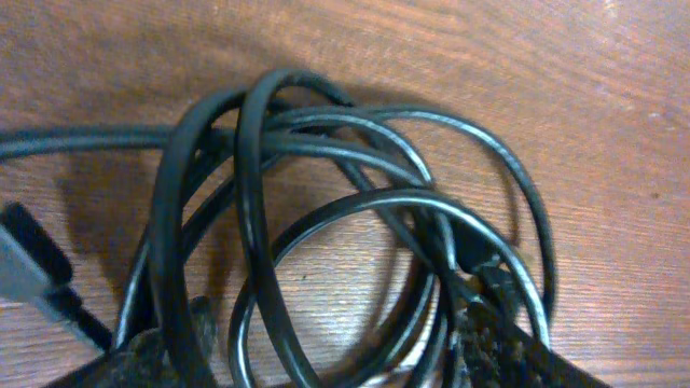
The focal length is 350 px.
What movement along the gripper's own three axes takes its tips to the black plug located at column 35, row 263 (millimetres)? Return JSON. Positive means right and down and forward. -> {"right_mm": -68, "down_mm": -25, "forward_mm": -9}
